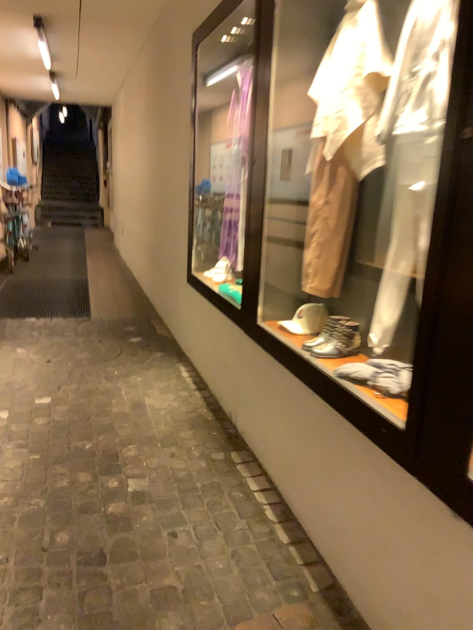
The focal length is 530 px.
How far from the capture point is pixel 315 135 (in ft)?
6.91

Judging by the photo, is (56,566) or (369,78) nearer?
(56,566)

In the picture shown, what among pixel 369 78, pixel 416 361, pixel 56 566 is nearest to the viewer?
pixel 416 361

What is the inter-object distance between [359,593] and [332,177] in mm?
1465

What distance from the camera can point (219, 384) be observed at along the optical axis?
119 inches

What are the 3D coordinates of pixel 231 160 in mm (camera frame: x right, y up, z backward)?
(-24, 916, -3248)

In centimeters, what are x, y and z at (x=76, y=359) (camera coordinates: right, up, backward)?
(-108, -35, -357)

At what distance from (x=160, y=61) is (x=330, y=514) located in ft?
13.5

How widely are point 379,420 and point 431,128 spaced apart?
2.77 ft

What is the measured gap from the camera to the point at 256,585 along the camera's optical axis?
5.52 ft

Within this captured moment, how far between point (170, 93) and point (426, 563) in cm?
385

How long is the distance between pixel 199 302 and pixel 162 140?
5.83ft

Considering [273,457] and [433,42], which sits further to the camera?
[273,457]

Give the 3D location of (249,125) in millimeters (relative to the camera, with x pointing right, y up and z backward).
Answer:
(68, 932, -2680)

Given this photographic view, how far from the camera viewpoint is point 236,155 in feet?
10.4

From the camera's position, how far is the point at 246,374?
101 inches

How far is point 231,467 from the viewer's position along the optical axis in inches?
93.0

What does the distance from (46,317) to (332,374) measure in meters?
3.45

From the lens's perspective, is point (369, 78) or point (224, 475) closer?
point (369, 78)

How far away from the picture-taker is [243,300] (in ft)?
8.28

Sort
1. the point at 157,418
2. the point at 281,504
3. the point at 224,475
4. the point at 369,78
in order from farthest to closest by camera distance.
the point at 157,418 > the point at 224,475 > the point at 281,504 > the point at 369,78

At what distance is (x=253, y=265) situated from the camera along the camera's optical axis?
2.43 metres

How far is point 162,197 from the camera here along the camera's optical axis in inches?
178
